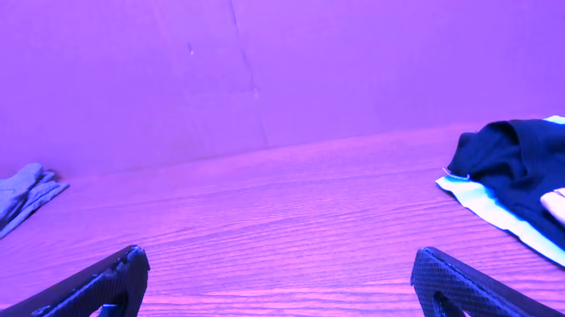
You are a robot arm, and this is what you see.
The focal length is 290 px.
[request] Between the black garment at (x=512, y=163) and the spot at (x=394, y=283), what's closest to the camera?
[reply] spot at (x=394, y=283)
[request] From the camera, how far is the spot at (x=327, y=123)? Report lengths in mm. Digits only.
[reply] 608
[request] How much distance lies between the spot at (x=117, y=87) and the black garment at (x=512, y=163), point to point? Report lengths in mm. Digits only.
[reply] 695
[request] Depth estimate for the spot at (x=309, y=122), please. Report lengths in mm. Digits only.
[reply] 610
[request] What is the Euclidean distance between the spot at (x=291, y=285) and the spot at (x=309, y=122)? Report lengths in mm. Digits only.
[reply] 373
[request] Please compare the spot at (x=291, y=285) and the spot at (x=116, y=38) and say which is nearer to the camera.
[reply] spot at (x=291, y=285)
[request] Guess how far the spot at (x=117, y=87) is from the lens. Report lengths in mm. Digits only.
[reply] 598
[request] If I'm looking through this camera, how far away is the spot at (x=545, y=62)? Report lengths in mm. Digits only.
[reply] 524
